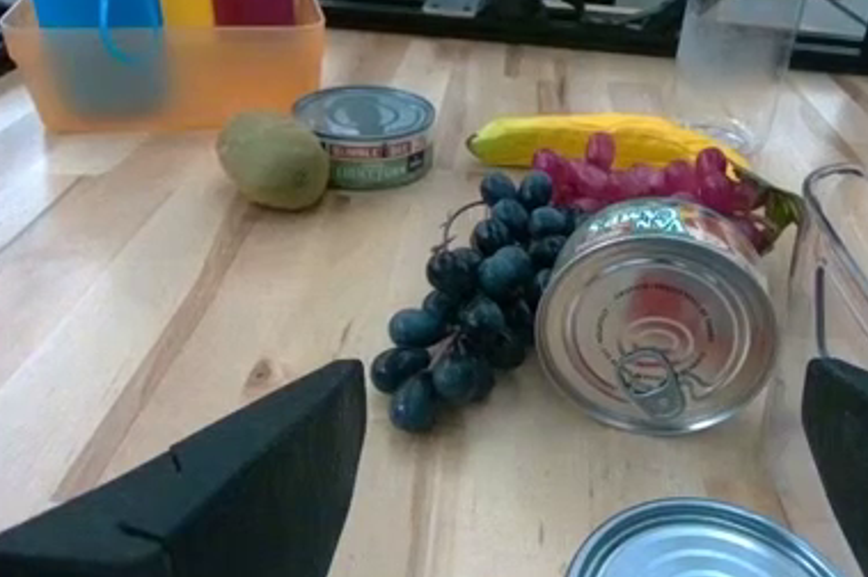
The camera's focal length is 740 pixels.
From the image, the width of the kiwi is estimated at 5.6 cm.
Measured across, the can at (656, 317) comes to 7.9 cm.
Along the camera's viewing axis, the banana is 45.5 cm out.
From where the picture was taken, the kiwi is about 38.6 cm away.
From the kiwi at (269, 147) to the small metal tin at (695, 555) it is 29.1 cm.
